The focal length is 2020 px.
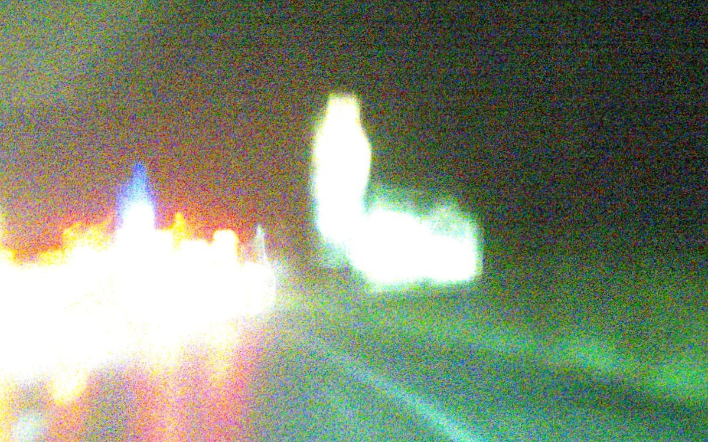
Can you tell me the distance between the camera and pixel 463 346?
109ft

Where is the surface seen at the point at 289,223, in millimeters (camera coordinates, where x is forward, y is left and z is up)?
(41543, 1324, -64)

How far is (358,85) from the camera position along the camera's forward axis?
136 feet

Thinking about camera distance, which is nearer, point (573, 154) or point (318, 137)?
point (318, 137)

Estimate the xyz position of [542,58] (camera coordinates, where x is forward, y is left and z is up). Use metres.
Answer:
(61.11, -5.67, 4.86)

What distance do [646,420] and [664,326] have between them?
28.8ft

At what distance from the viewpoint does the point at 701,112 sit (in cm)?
4362

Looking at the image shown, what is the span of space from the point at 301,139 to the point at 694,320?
17.0 meters

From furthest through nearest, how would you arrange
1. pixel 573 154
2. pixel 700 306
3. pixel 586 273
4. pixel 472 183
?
pixel 573 154 > pixel 472 183 > pixel 586 273 > pixel 700 306

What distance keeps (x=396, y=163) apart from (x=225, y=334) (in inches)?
234

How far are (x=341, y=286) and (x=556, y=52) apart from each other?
23689 mm

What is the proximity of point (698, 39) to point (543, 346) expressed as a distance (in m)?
13.5

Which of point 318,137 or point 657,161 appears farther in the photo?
point 318,137

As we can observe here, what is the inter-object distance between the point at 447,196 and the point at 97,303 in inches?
367

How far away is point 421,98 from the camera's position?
41.4 meters

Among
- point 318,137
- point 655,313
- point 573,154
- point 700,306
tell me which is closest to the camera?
point 700,306

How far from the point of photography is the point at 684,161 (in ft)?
111

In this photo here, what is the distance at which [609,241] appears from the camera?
32928 millimetres

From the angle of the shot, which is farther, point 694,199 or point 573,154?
point 573,154

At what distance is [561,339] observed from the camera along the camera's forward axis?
32.9m

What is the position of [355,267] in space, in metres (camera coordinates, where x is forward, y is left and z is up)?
(39.09, -0.03, -0.89)

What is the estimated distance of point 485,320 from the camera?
38122 millimetres

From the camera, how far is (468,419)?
1766 cm
